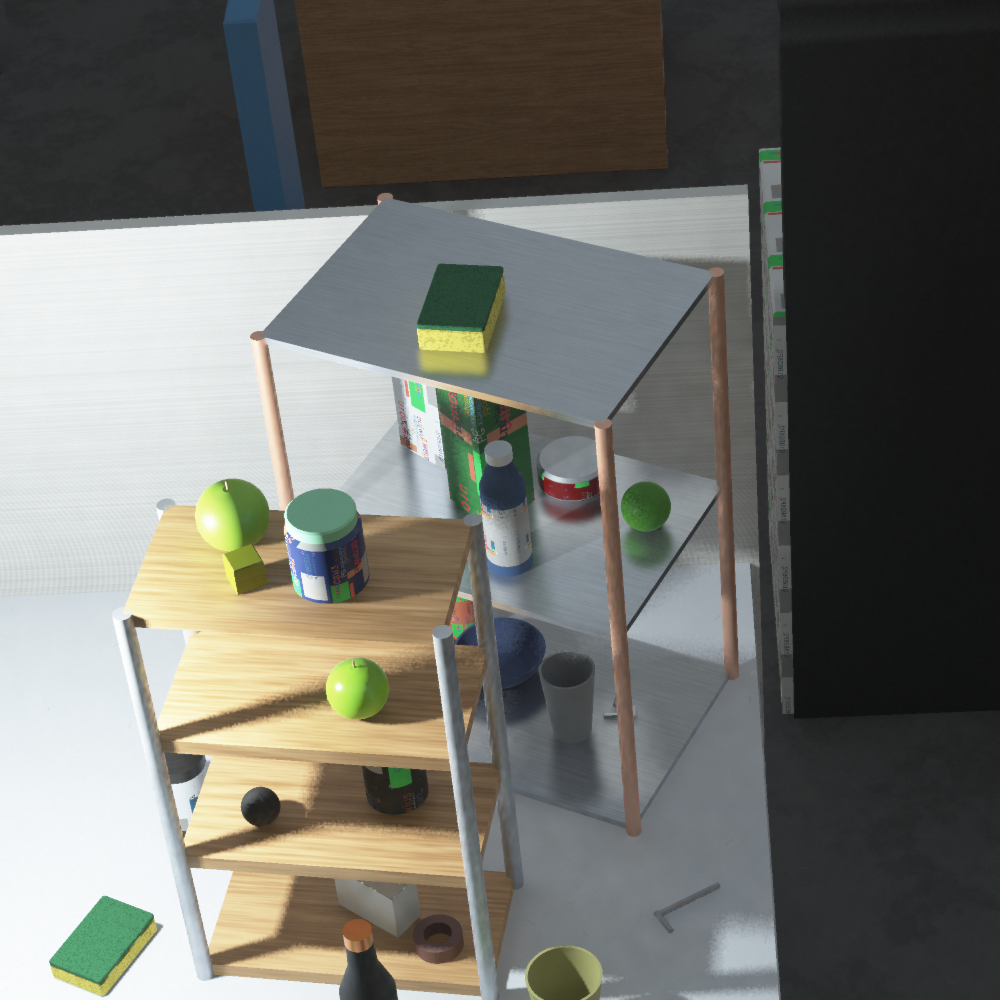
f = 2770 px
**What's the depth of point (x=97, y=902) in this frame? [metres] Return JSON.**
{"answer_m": 3.16}

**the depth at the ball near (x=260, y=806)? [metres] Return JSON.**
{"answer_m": 2.97}

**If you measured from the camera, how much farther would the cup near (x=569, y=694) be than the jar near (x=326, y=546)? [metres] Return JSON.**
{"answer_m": 0.57}

